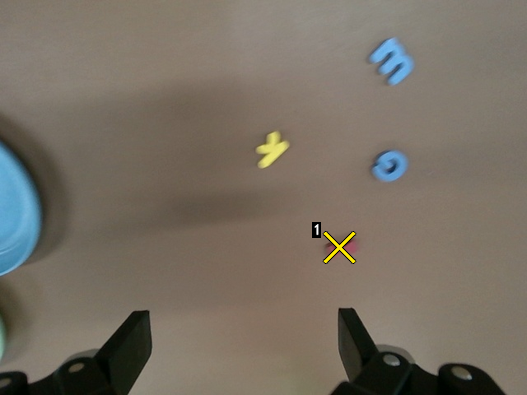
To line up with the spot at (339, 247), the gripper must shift right.
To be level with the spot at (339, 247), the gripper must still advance 20.4 cm.
